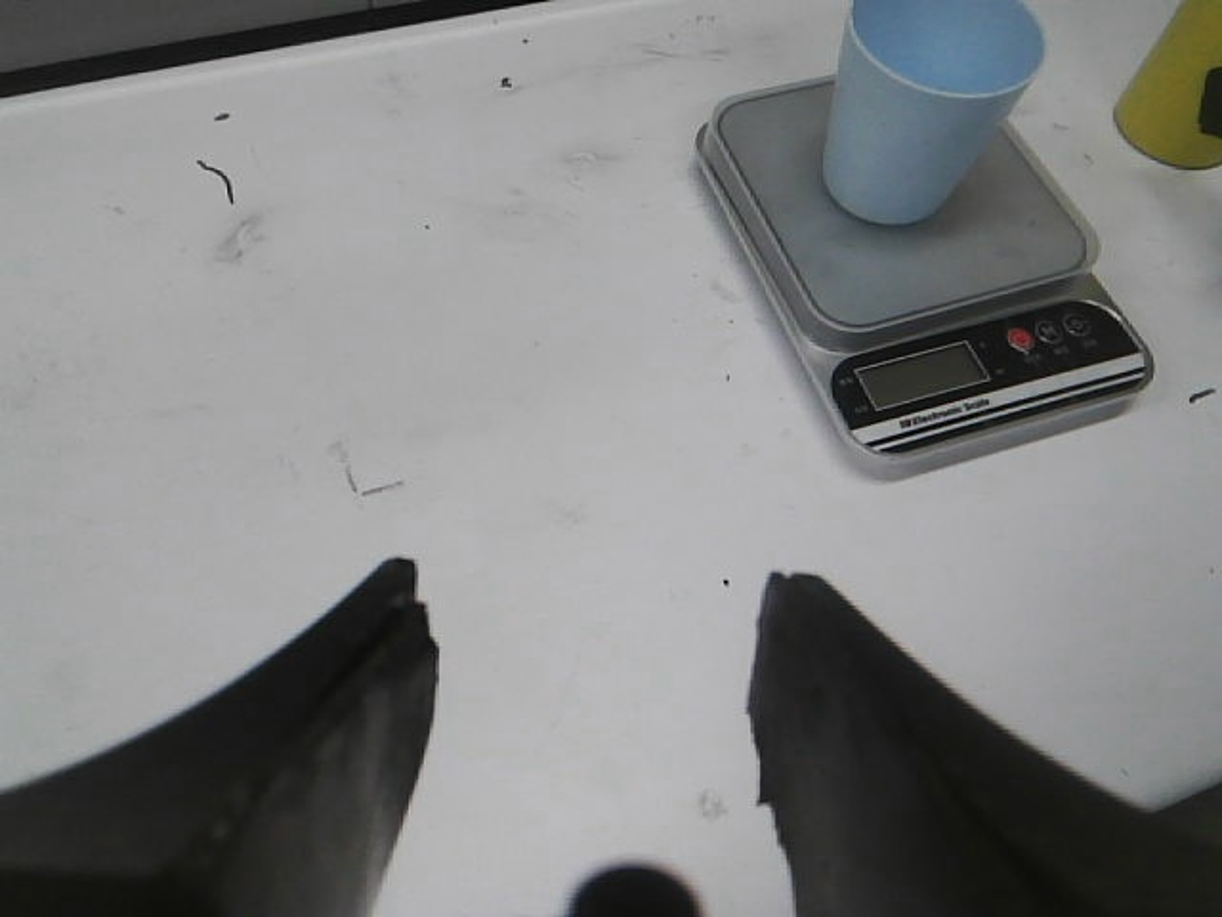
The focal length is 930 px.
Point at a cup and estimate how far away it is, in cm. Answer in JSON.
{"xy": [974, 65], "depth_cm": 39.2}
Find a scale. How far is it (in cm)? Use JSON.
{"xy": [957, 335], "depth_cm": 40.8}
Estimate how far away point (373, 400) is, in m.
0.40
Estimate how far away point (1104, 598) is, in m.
0.37
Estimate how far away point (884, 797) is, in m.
0.09
